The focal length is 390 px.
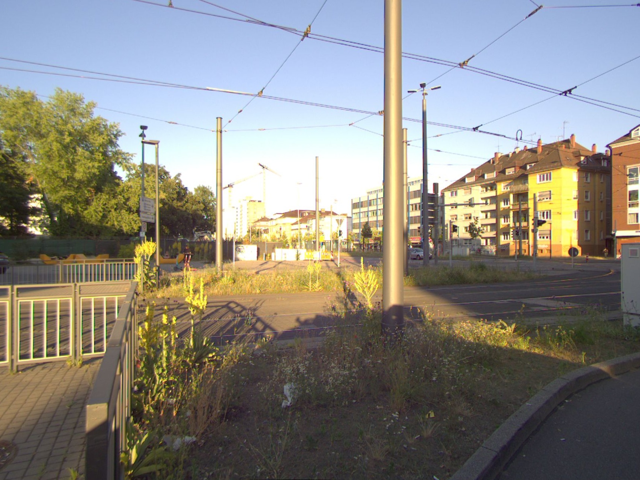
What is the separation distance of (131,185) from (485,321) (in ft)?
180

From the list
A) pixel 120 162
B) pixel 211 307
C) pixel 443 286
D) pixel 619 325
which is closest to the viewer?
pixel 619 325

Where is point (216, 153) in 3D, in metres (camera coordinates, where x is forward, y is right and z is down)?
(15.67, -4.18, -3.35)

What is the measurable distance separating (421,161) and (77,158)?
4055 centimetres

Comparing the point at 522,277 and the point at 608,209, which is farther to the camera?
the point at 608,209

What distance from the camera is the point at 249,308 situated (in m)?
8.83

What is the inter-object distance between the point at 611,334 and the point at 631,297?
650 millimetres

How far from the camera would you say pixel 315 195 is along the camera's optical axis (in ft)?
135

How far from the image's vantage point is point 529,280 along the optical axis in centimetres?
1666

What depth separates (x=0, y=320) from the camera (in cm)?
733

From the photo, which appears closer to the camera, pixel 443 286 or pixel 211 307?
pixel 211 307

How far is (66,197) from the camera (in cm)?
5073

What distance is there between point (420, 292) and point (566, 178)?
234ft

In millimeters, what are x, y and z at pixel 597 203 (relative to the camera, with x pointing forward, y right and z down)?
(73949, 49749, -6344)

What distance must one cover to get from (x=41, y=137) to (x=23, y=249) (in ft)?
48.0

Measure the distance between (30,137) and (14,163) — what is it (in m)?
11.3

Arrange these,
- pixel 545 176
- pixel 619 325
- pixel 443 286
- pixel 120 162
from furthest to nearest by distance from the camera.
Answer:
pixel 545 176 → pixel 120 162 → pixel 443 286 → pixel 619 325

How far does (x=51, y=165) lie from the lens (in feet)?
152

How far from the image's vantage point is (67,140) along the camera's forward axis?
5142 cm

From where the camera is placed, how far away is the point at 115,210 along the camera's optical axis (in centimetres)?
5478

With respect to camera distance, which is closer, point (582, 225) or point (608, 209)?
point (608, 209)

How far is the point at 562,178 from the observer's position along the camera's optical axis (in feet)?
230

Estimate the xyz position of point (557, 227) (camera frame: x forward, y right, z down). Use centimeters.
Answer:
(6995, 4047, -201)
